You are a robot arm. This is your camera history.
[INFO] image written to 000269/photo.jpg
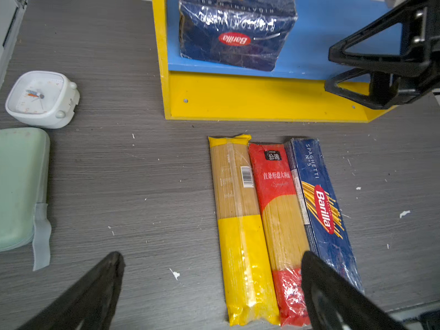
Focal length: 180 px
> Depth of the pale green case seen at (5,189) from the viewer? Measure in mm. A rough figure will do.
~247 mm.
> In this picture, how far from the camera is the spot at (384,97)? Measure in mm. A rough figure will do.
~269 mm.
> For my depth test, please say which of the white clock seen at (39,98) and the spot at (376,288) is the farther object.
The spot at (376,288).
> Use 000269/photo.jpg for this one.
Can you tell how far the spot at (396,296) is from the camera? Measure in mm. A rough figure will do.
~375 mm.
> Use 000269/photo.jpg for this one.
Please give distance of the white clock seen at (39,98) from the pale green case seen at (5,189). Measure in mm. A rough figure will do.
~149 mm.
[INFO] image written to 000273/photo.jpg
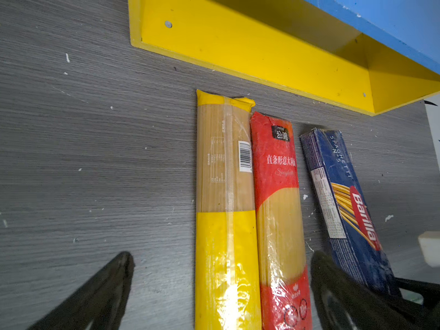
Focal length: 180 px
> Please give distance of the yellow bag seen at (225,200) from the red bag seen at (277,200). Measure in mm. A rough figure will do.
~75 mm.
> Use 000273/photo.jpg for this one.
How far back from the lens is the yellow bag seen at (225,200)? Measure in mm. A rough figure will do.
~225 mm.
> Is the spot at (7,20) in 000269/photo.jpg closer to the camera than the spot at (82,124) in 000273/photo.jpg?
No.
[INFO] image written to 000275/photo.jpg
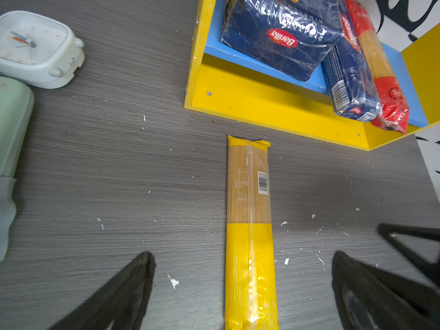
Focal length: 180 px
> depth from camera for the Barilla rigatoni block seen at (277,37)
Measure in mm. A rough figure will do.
~204 mm.
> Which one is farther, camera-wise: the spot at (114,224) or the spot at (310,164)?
The spot at (310,164).
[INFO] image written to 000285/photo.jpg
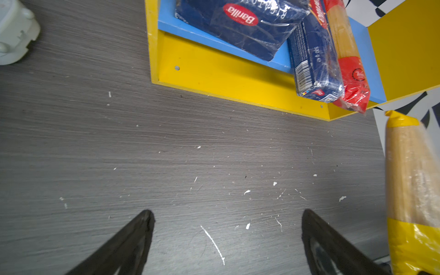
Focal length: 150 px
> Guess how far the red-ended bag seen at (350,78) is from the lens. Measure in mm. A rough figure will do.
~246 mm.
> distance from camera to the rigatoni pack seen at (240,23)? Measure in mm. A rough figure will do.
~170 mm.
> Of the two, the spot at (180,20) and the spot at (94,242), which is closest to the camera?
The spot at (180,20).
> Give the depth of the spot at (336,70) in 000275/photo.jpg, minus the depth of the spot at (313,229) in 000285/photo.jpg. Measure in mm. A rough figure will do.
178 mm.
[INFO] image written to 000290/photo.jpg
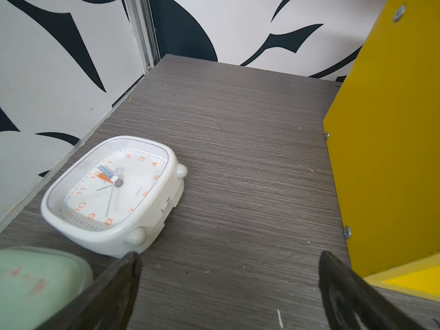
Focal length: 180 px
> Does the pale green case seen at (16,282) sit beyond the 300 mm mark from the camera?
No.
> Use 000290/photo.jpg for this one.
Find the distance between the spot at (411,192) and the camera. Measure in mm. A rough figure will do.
~113 mm.
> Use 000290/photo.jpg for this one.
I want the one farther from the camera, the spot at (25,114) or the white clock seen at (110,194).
The spot at (25,114).
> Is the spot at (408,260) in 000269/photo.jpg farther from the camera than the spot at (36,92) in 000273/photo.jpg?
Yes.
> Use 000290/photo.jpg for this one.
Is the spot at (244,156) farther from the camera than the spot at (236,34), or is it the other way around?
The spot at (236,34).
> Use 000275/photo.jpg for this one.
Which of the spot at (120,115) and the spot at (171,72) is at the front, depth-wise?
The spot at (120,115).
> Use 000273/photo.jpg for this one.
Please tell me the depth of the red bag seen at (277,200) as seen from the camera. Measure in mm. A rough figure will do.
~251 mm.
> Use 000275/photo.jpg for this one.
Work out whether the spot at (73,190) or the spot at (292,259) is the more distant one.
The spot at (292,259).
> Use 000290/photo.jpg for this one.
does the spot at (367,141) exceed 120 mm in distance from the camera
Yes.
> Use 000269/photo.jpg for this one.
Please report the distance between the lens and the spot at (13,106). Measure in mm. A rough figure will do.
~284 mm.
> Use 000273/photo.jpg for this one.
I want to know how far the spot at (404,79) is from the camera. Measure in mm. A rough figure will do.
~365 mm.
